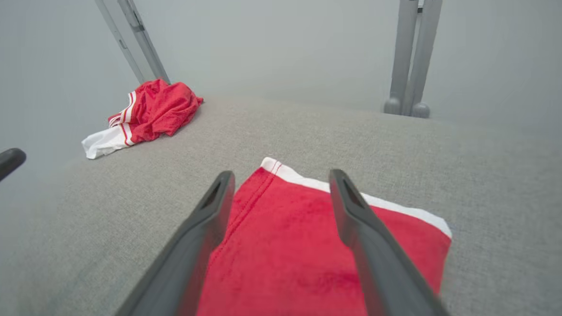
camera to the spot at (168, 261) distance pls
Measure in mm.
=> 63 mm
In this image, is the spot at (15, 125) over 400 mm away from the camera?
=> yes
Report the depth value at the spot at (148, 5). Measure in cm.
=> 89.6 cm
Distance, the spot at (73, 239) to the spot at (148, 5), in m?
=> 0.973 m
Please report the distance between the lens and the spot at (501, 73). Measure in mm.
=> 480 mm
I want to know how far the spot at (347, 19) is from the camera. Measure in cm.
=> 57.9 cm
